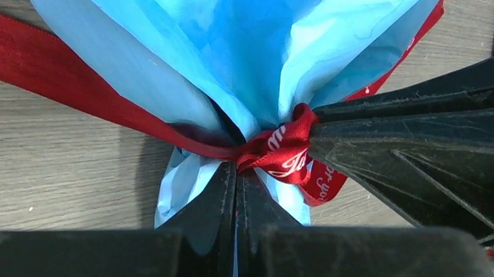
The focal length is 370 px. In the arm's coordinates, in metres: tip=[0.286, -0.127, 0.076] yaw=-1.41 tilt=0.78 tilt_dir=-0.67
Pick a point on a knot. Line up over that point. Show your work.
Knot: pixel (274, 152)
Going straight down, the gripper lands at: (164, 122)
Gap right in the picture ~ 0.009 m
Gap up in the picture ~ 0.011 m (measured in the arm's xy plane; from this camera angle, the point appears below the landing spot)
Picture right, in the arm's axes = (cos(yaw), sin(yaw)) = (cos(-1.41), sin(-1.41)) = (0.160, -0.987)
Picture up, in the arm's axes = (-sin(yaw), cos(yaw)) = (0.987, 0.160)
Move = gap right * picture right + gap up * picture up = 0.009 * (0.160, -0.987) + 0.011 * (0.987, 0.160) = (0.012, -0.007) m
Target = tip + move = (0.286, -0.127) + (0.012, -0.007) = (0.298, -0.134) m
Length of the move = sqrt(0.012**2 + (-0.007)**2) = 0.014 m
Already lined up (within 0.02 m)? 0.014 < 0.02, so yes
